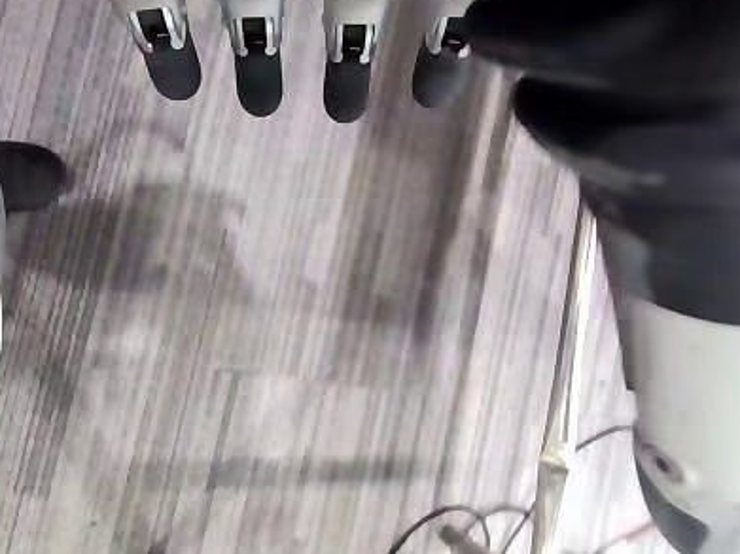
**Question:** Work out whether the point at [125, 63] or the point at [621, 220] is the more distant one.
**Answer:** point at [125, 63]

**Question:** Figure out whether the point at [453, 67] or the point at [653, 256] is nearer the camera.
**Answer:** point at [653, 256]

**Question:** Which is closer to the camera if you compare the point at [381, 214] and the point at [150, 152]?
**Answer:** point at [150, 152]

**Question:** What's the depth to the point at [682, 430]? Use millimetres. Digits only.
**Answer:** 110

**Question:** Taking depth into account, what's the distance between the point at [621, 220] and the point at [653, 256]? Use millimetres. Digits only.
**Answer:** 7

